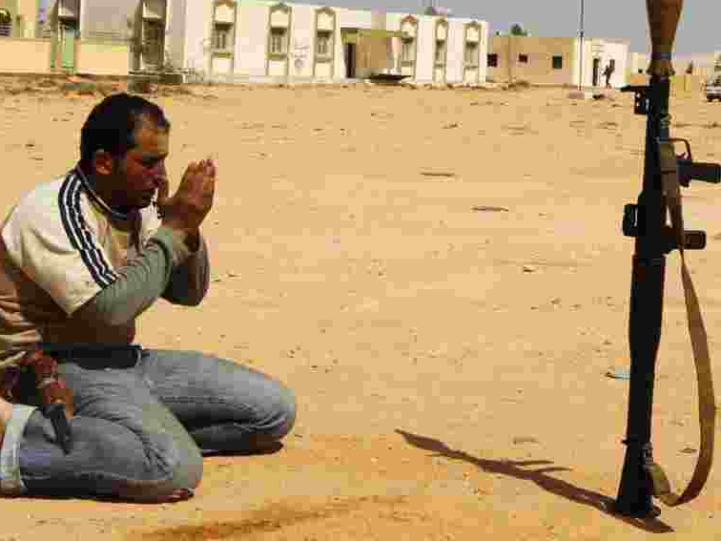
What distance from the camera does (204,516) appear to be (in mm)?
4728

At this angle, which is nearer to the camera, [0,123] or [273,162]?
[273,162]

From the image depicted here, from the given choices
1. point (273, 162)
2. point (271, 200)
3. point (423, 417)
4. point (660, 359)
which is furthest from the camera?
point (273, 162)

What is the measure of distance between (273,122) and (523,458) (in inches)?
818

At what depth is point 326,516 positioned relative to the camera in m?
4.68

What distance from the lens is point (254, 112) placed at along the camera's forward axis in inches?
1152

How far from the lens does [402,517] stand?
15.3ft

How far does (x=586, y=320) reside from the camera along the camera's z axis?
333 inches

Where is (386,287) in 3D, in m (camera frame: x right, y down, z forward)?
(0.16, 0.11, 9.50)

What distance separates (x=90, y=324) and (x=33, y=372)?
247mm

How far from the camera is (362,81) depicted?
209ft

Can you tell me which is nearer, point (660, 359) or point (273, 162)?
point (660, 359)

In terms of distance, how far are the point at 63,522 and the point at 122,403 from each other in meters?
0.55

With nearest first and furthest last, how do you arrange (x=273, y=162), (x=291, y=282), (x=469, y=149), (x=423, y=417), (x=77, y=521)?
(x=77, y=521) < (x=423, y=417) < (x=291, y=282) < (x=273, y=162) < (x=469, y=149)

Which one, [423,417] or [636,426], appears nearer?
[636,426]

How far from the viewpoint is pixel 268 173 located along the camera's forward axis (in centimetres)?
1690

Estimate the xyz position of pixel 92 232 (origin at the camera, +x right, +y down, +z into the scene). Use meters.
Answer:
(-0.88, -0.13, 4.96)

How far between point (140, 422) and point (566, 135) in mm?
20207

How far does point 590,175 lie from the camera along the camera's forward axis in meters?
18.5

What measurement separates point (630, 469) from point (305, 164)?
44.8 ft

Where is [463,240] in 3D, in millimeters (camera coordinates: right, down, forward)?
(801, -231, 11848)

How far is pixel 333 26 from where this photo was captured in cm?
6458

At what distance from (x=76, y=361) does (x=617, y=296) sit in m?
4.79
